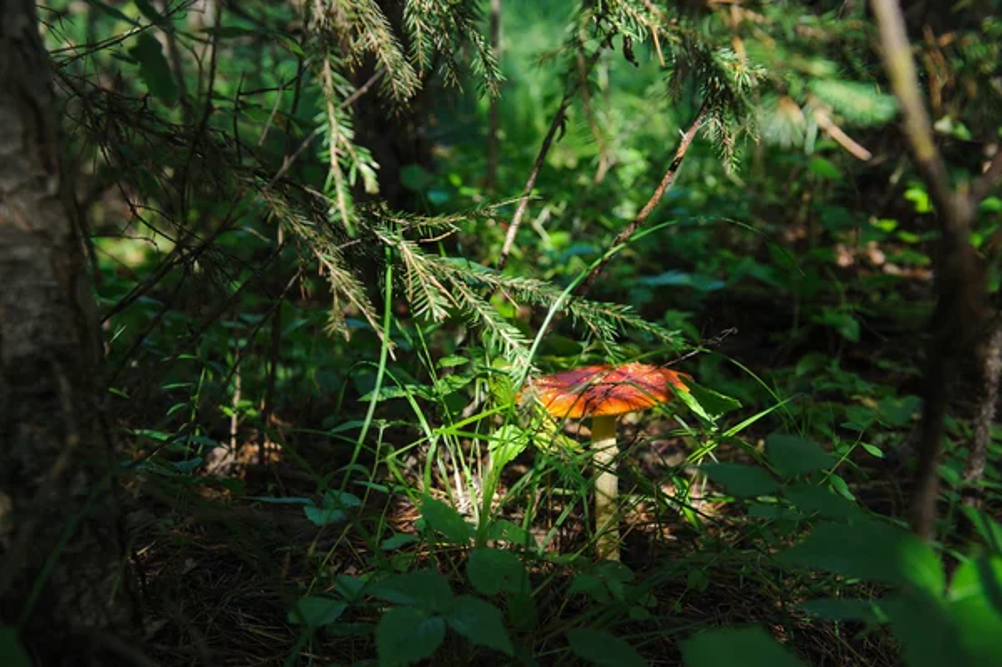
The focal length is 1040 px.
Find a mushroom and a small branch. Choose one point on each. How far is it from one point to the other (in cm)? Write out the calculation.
Mushroom: at (603, 413), depth: about 83.2 cm
Small branch: at (540, 162), depth: about 93.0 cm
Offset across the image: about 22.1 cm
Depth offset = 93.0 - 83.2 = 9.8 cm
Straight-line distance = sqrt(offset across the image^2 + depth offset^2) = sqrt(22.1^2 + 9.8^2) = 24.2 cm
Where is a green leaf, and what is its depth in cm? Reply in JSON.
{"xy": [870, 554], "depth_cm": 61.1}
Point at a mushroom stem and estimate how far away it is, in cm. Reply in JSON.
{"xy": [605, 485], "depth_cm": 89.8}
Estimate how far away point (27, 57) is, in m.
0.644
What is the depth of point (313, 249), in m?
0.761
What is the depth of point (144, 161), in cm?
79.4
